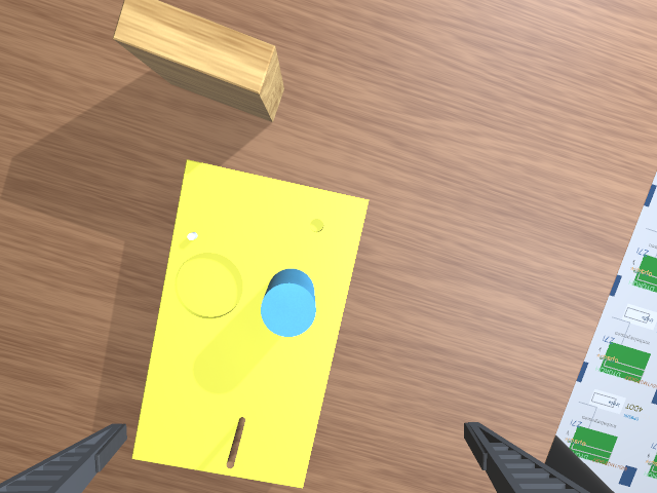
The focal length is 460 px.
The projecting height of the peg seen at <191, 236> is 7 mm.
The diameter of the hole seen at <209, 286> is 42 mm.
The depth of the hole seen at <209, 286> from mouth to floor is 5 mm.
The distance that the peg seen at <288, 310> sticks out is 45 mm.
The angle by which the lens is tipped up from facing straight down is 8 degrees.
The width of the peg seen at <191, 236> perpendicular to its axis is 4 mm.
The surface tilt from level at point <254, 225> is 0 degrees.
